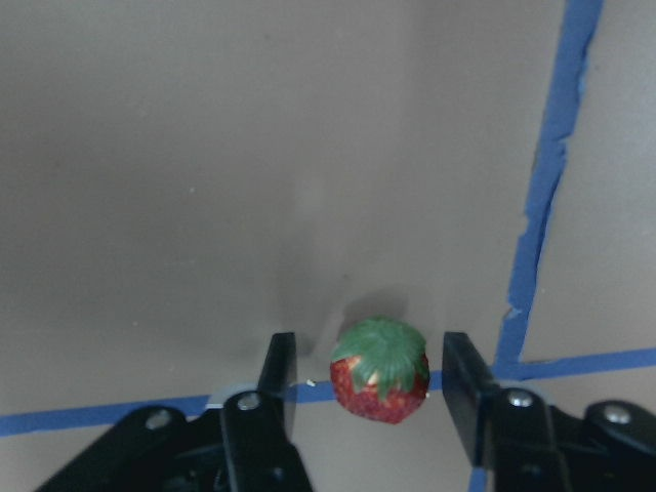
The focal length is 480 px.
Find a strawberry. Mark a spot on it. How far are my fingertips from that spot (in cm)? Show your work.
Where the fingertips would meet: pixel (370, 360), depth ≈ 15.9 cm
Strawberry: pixel (379, 366), depth ≈ 14.0 cm
Forward = object depth - fingertip depth = 14.0 - 15.9 = -1.9 cm
Right of the fingertips ≈ 0.1 cm
Down from the fingertips ≈ -0.3 cm
Straight-line distance = √(forward² + right² + down²) = √((-1.9)² + 0.1² + (-0.3)²) = 1.9 cm
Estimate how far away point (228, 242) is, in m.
0.14
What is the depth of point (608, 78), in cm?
12.9
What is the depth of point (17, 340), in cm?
14.8
